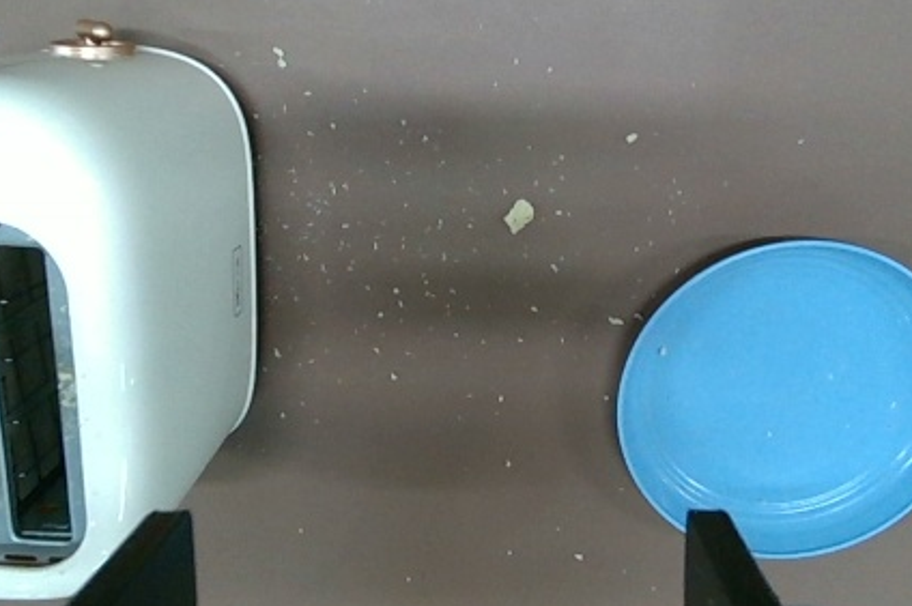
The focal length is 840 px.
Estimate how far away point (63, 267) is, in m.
0.309
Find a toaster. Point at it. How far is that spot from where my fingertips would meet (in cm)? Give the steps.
Where the fingertips would meet: at (443, 528), depth ≈ 16.4 cm
Toaster: at (74, 177), depth ≈ 30.4 cm
Forward = object depth - fingertip depth = 30.4 - 16.4 = 14.0 cm
Right of the fingertips ≈ -14.4 cm
Down from the fingertips ≈ -7.5 cm
Total distance = √(forward² + right² + down²) = √(14.0² + (-14.4)² + (-7.5)²) = 21.4 cm
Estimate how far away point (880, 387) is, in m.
0.481
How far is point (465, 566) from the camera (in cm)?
52.7
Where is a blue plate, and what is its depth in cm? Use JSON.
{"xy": [796, 392], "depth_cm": 48.4}
